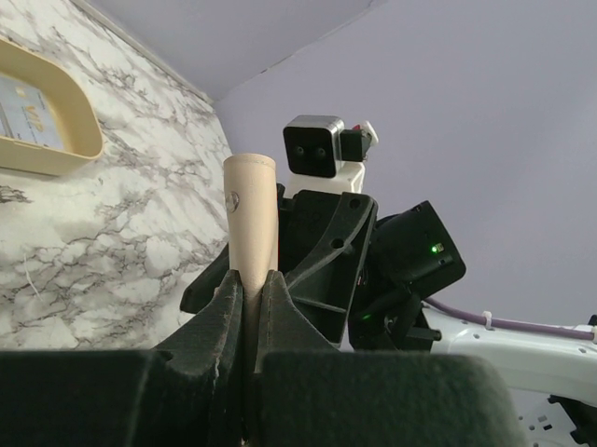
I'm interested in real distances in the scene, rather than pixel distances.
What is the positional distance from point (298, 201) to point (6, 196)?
0.759 ft

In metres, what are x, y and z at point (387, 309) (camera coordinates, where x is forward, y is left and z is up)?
(0.347, -0.075, -0.073)

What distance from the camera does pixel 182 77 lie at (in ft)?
2.700

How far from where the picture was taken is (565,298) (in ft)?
2.341

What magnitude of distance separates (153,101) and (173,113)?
0.190 feet

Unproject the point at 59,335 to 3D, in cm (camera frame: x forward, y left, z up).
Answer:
(29.7, 18.4, -8.6)

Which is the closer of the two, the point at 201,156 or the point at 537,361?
the point at 537,361

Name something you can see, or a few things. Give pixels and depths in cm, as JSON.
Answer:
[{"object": "cream tray", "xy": [18, 154], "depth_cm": 29.7}, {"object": "holder", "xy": [252, 213], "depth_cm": 13.1}, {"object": "pale blue card", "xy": [20, 112], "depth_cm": 34.1}]

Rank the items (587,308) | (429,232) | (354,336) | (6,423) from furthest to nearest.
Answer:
(587,308) → (354,336) → (429,232) → (6,423)

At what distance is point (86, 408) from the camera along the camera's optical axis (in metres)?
0.030

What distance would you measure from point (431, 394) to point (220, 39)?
84.5cm

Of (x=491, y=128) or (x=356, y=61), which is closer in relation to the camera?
(x=491, y=128)

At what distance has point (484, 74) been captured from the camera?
783 mm

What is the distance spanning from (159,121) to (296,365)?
0.651 metres

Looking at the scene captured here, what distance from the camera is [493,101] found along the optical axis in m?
0.774

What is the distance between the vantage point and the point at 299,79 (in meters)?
0.901

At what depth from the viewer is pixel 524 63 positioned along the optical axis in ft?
2.502

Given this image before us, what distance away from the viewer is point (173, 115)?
68.4 cm
